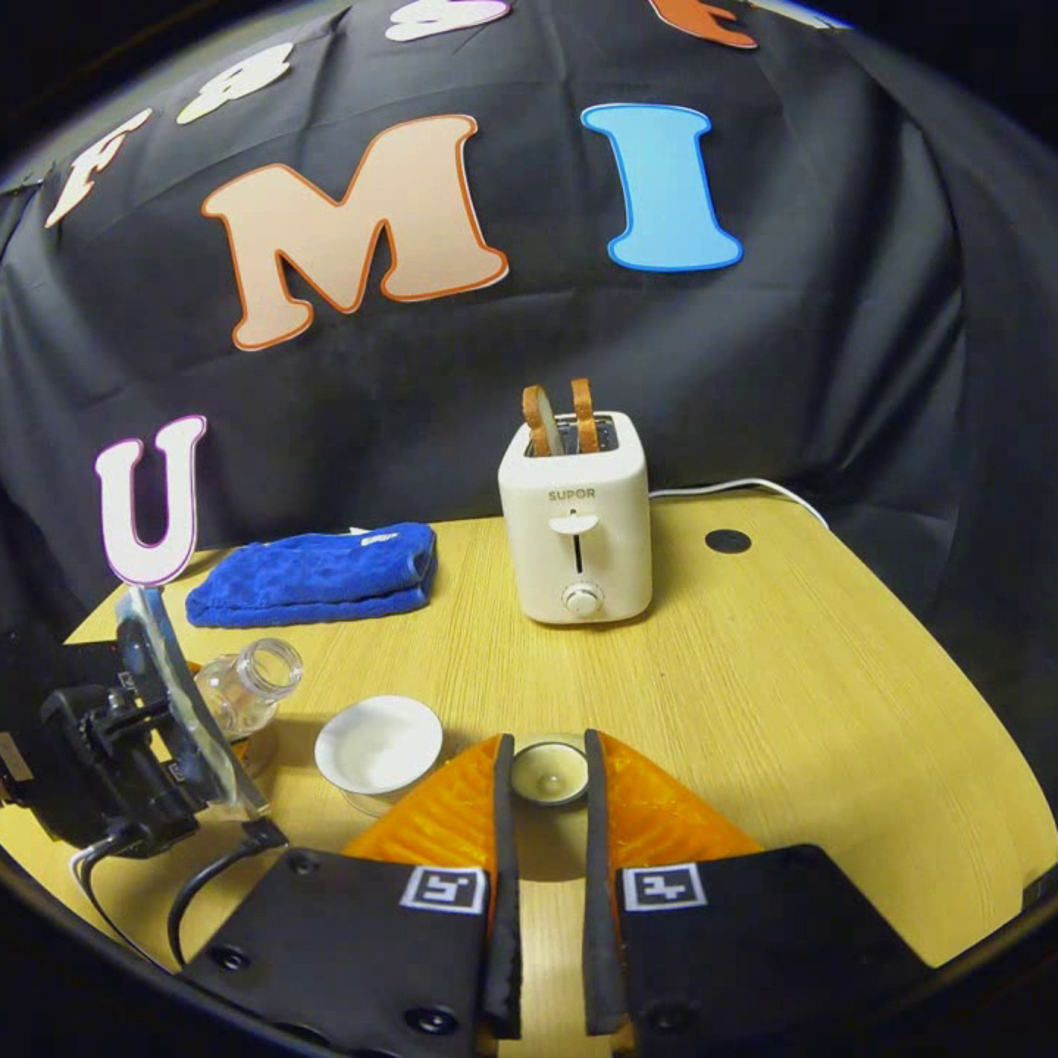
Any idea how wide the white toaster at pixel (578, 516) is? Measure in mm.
Close to 116mm.
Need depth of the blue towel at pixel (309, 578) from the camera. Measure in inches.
Maybe 20.3in.
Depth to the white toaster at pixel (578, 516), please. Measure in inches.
14.3in.
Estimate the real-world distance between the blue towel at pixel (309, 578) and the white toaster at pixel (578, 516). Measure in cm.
Straight line: 35.6cm.
